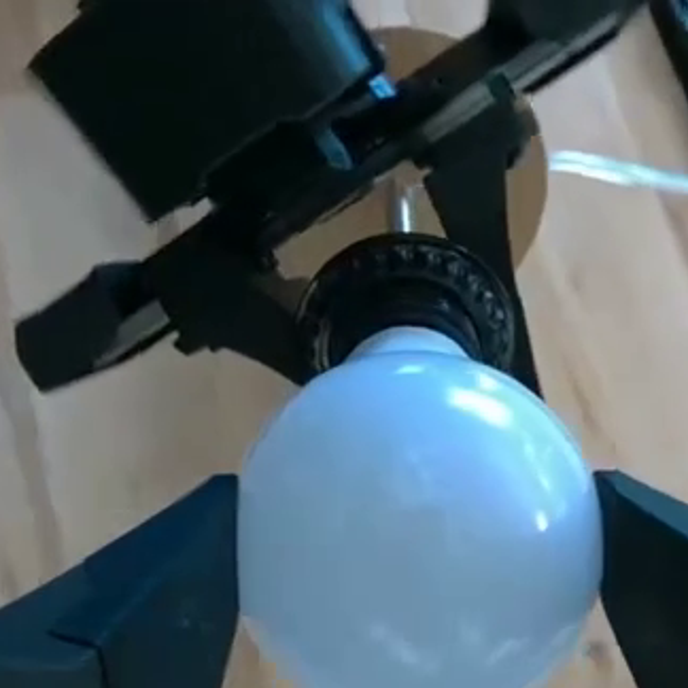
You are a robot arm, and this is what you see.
If a grayscale depth render shows close things white and distant things black, which would be whiter, the black socket near (x=340, y=298) or the white lightbulb near (x=421, y=531)? Answer: The white lightbulb
Does the black socket near (x=340, y=298) fail to be nearer the lens than the white lightbulb near (x=421, y=531)? Answer: Yes
